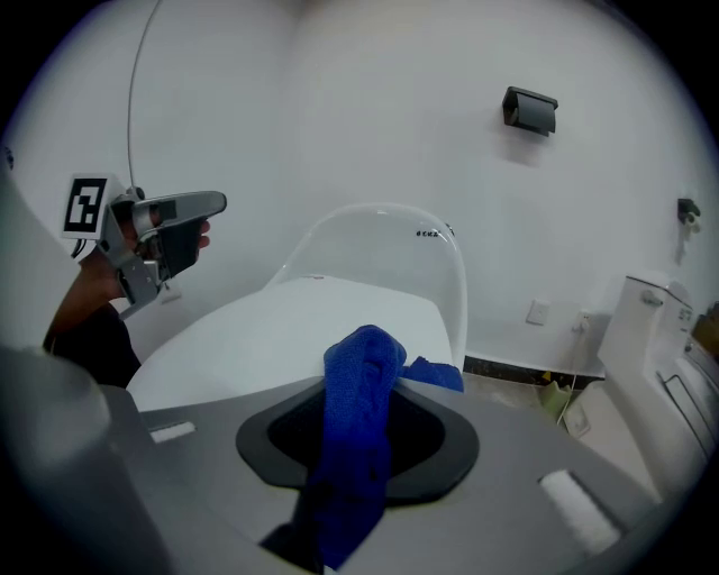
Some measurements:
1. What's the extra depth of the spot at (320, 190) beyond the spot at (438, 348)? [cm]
approximately 49.5 centimeters
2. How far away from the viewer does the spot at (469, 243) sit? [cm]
approximately 52.1 centimeters
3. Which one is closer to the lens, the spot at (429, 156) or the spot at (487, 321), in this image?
the spot at (429, 156)
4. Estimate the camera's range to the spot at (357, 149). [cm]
approximately 56.8 centimeters
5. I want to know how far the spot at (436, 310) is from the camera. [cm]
approximately 26.9 centimeters
